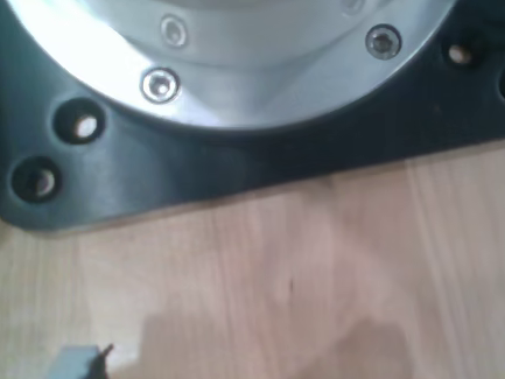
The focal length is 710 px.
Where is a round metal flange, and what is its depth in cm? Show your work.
Pixel: (271, 63)
Edge pixels: (15, 12), (449, 12)
Size in the image = 449 - 15 = 434 px
Real size ≈ 10.2 cm
Depth = focal length * real size / size in the image = 710 * 10.2 / 434 = 16.7 cm
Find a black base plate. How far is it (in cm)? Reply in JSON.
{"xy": [144, 166], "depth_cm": 17.6}
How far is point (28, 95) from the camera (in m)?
0.177
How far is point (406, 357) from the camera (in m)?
0.177
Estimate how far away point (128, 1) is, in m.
0.157
